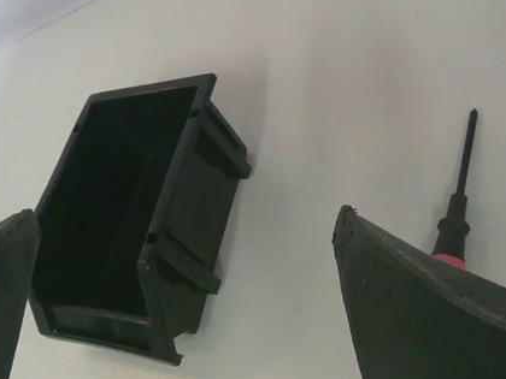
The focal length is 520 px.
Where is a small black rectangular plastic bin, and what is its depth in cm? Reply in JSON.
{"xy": [195, 200], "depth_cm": 32.5}
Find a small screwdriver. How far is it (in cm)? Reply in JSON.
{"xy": [464, 169], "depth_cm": 28.9}
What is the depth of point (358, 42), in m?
0.383
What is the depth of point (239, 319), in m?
0.314
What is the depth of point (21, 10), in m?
0.742
